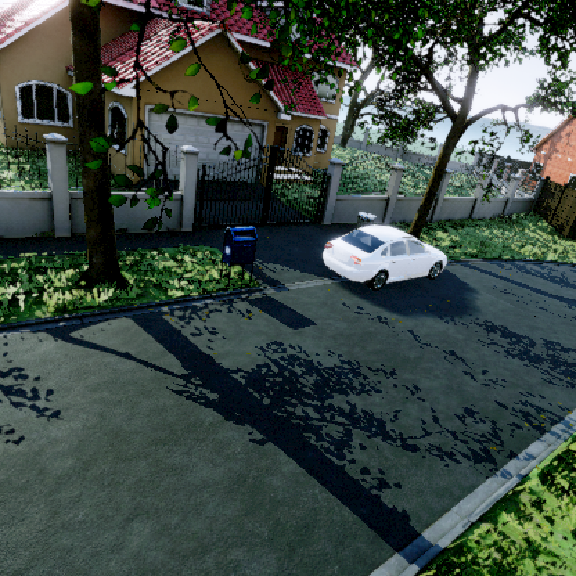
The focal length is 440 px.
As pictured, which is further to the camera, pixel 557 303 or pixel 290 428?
pixel 557 303

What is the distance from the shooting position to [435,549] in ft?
16.8

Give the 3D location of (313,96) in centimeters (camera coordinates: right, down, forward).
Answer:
(156, -1080, 2548)

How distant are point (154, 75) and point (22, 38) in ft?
21.6

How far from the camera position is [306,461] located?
20.3 feet

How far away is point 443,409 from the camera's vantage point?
25.5 ft

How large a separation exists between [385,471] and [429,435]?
128 cm

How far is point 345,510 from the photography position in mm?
5527

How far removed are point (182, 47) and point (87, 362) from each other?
18.4ft

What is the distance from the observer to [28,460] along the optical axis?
5.64 metres

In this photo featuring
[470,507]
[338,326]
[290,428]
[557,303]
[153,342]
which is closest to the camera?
[470,507]

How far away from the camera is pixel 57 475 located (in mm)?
5489

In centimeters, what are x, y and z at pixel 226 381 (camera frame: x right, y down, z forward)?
(-102, 162, 763)

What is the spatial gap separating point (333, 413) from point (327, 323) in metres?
3.19

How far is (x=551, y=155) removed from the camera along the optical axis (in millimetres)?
33000

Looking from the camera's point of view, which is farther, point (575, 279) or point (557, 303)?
point (575, 279)

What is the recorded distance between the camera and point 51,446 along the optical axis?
588 centimetres

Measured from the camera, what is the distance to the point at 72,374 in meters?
7.26

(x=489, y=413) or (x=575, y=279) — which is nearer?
(x=489, y=413)

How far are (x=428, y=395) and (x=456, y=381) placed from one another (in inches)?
38.2

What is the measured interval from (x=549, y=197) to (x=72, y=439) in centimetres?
2905

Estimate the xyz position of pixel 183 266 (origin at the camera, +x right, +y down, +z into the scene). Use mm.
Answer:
(-2634, -520, 11682)

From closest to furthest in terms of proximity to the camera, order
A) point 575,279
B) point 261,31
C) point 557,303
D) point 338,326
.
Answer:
1. point 338,326
2. point 557,303
3. point 575,279
4. point 261,31
